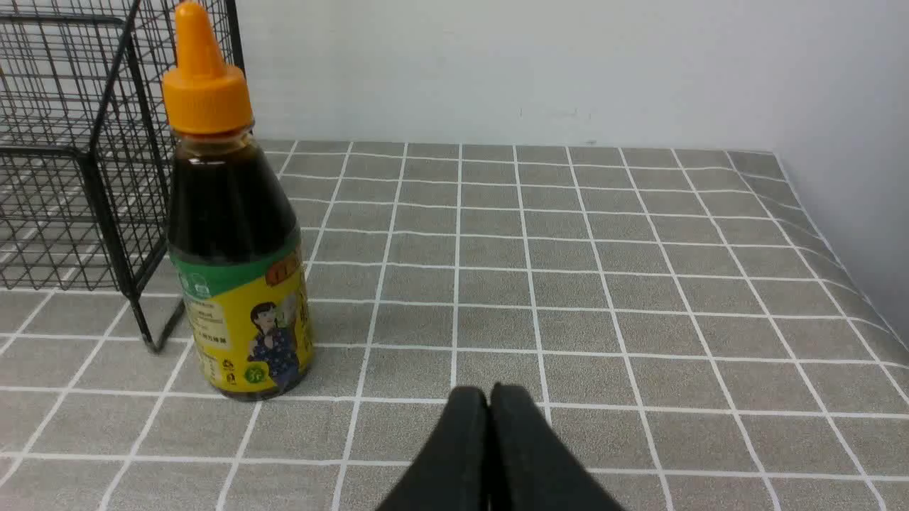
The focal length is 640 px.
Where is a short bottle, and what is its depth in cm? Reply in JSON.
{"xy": [233, 263], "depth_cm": 27.0}
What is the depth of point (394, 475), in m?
0.289
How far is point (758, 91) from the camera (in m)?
0.572
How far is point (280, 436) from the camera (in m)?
0.307
